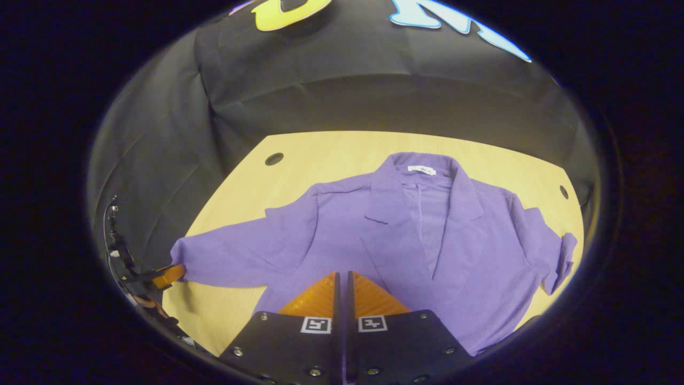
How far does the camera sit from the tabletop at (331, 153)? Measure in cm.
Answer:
41.4
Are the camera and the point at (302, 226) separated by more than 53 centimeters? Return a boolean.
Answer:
False
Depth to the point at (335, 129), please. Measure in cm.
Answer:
49.2
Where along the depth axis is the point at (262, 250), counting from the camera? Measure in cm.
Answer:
24.8
